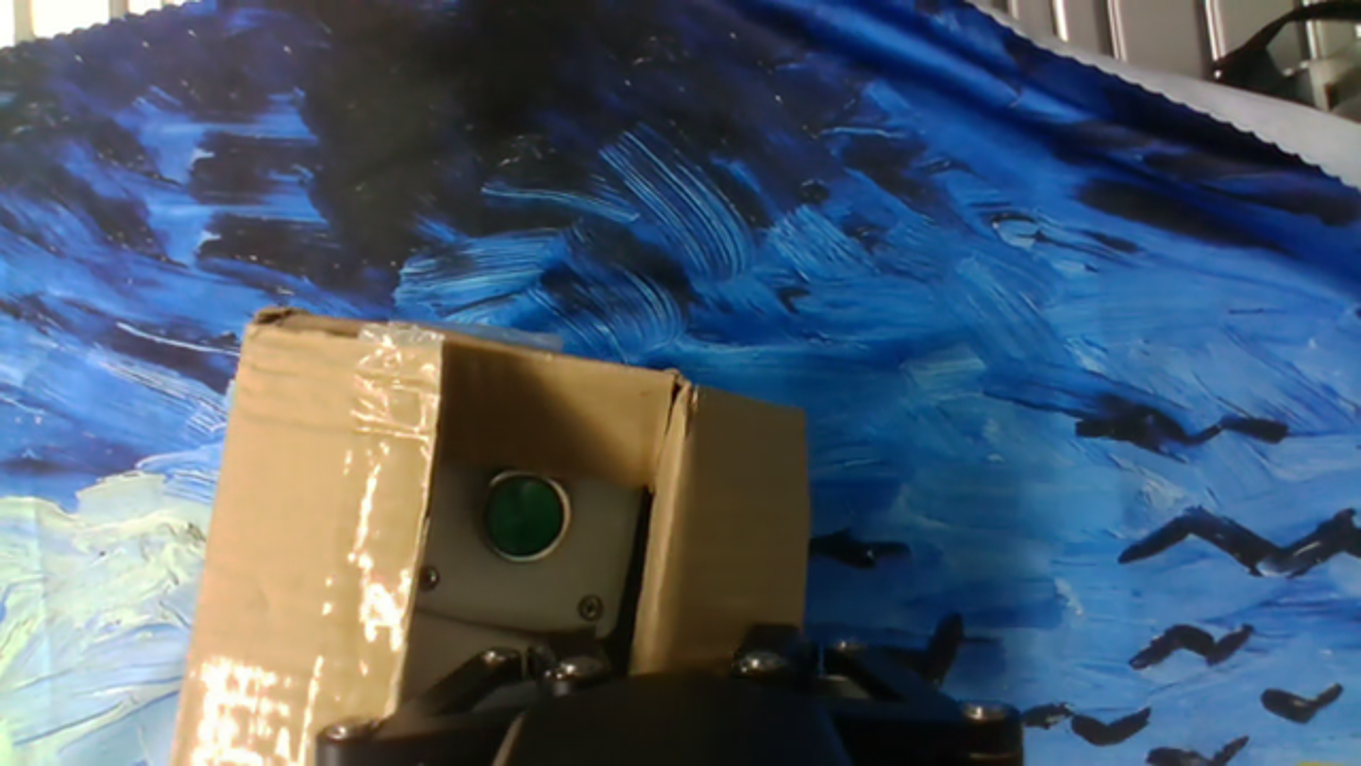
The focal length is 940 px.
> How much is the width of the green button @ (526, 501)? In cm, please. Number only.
2.5
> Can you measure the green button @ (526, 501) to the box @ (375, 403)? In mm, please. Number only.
72
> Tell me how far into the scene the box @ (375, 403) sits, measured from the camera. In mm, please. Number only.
232
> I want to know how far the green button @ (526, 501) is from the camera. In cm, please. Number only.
29.1
